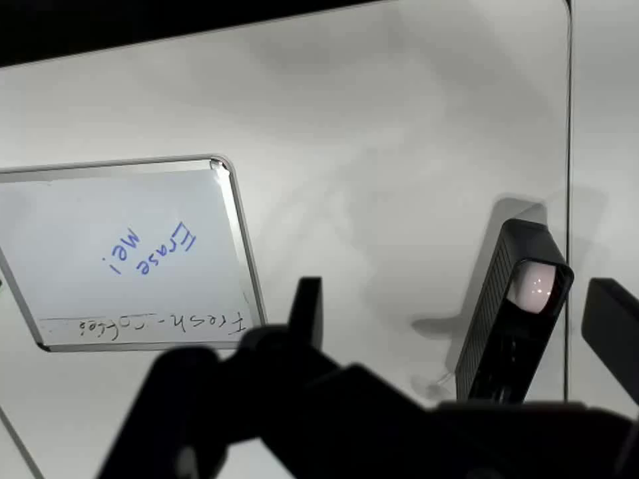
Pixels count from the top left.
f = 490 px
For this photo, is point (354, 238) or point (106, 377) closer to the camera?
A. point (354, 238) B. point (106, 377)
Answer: A.
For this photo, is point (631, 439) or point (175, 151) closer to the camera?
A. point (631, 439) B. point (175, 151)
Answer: A.
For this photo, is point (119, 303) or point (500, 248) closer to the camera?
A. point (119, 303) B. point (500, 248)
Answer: B.
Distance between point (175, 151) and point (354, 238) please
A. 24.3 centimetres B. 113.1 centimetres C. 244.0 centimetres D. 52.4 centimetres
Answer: A.
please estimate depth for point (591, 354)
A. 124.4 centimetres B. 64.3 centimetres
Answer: B.
